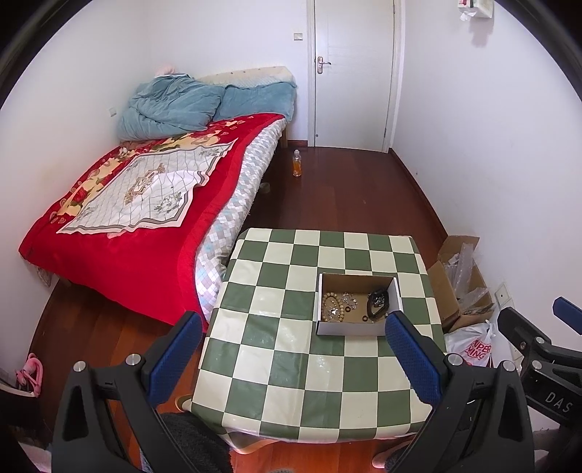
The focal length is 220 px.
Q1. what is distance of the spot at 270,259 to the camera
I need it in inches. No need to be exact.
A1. 24 in

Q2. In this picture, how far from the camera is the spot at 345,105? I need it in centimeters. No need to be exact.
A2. 196 cm

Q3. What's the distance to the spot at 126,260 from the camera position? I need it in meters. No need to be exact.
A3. 0.58 m

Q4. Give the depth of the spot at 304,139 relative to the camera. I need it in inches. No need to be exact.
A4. 91 in

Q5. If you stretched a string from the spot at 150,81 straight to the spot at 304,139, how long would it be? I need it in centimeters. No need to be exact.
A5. 182 cm

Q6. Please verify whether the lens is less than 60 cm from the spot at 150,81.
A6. No

